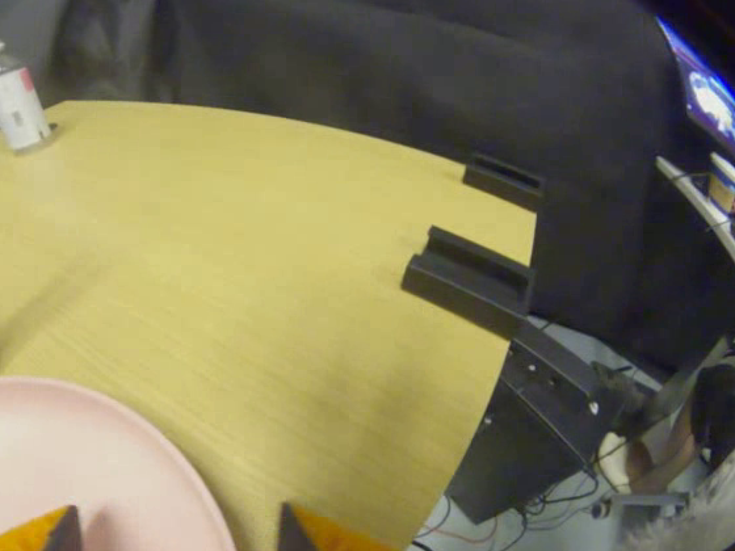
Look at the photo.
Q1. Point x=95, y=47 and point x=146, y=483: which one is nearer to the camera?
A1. Point x=146, y=483.

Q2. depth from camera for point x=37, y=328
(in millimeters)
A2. 190 mm.

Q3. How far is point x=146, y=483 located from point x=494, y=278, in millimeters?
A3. 231 mm.

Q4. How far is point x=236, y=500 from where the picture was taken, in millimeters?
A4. 138 mm.

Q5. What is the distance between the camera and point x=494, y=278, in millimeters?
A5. 267 mm.

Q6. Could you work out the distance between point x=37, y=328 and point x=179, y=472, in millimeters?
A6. 147 mm.

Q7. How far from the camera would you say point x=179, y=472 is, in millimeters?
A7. 126 mm.

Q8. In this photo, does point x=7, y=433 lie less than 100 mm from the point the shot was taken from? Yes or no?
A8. No.

